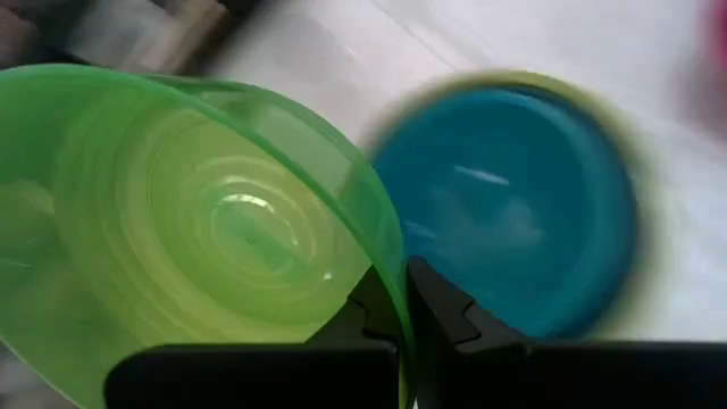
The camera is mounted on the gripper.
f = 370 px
Q: is point (465, 216) behind point (542, 139) depth-wise
True or false?
A: True
Q: Of point (152, 261) and point (627, 26), which lies nearer to the camera? Answer in a sentence.
A: Point (152, 261) sits closer.
Q: Work out how far point (627, 26) is from point (542, 139). No need to be exact. Tell me briefly.
A: Roughly 153 millimeters in a straight line.
Q: Depth reading at point (549, 245)? No need to be exact. Tell me briefly.
A: 234 millimeters from the camera.
Q: Which is the more distant of point (532, 294) and point (52, 349)? Tell me briefly.
A: Looks like point (532, 294).
